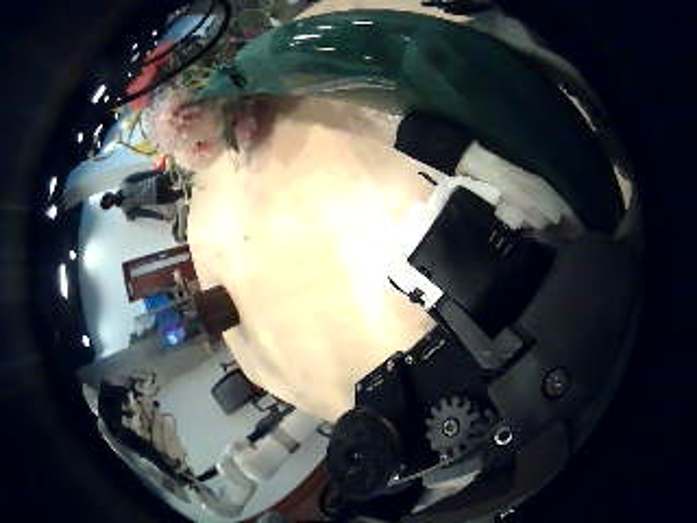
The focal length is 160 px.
1. Which is the closer of the two, point (210, 367) or point (203, 317)? Answer in a sentence.
The nearer one is point (203, 317).
2. Camera distance of point (319, 214)? A rough figure will do. Tell me briefly.
Somewhere near 15 centimetres.
3. Report the depth value at point (247, 186). A rough figure will do. Answer in a sentence.
I'd estimate 21 centimetres.
4. Are the camera and point (286, 240) more than 46 centimetres apart?
no
